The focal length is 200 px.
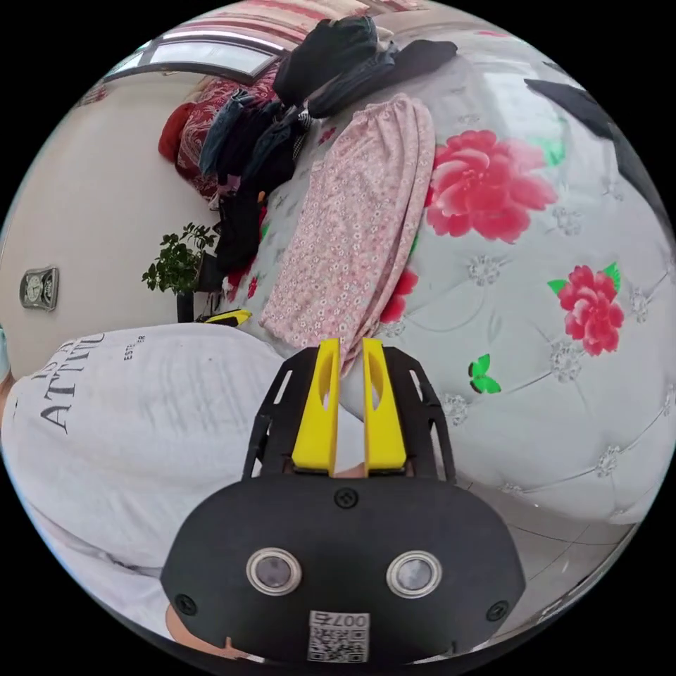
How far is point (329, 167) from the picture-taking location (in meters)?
0.337

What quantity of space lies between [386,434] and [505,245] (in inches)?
8.52

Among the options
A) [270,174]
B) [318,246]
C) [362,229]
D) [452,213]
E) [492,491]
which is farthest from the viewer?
[270,174]

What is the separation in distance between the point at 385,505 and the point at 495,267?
0.218 metres

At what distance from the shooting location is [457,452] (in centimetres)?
16.2

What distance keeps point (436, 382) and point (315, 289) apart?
238mm

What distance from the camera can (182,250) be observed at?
754mm

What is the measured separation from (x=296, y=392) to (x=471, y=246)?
224 millimetres

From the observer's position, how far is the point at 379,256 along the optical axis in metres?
0.240

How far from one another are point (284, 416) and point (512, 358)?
191mm

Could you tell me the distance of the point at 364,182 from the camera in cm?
26.1

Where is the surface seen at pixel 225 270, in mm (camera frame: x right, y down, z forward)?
(-466, -302, 696)

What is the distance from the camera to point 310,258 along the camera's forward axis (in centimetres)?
34.7

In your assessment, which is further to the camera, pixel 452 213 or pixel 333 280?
pixel 333 280

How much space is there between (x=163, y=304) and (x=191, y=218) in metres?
0.655

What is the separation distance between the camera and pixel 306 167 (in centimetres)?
43.7

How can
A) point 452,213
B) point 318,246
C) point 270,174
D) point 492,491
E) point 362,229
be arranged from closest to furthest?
point 492,491, point 452,213, point 362,229, point 318,246, point 270,174

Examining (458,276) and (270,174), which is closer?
(458,276)

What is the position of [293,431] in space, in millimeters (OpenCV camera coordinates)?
(-17, 32, 68)

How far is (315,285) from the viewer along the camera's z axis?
0.329m

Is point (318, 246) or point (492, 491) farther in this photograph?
point (318, 246)

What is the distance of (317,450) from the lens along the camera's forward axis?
0.063 meters

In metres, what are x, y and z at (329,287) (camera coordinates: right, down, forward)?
(-0.016, -0.089, 0.301)
